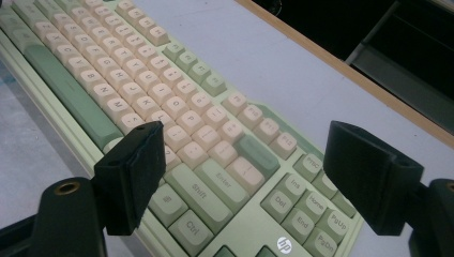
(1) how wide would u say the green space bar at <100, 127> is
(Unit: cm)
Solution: 1.8 centimeters
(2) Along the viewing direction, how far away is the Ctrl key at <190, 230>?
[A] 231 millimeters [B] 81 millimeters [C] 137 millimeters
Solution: C
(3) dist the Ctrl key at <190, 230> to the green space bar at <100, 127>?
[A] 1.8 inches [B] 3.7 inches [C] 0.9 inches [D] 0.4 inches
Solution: B
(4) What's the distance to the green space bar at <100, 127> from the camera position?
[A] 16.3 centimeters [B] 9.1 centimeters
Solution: A
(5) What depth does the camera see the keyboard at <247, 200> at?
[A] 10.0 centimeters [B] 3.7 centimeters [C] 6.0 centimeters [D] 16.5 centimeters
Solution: D
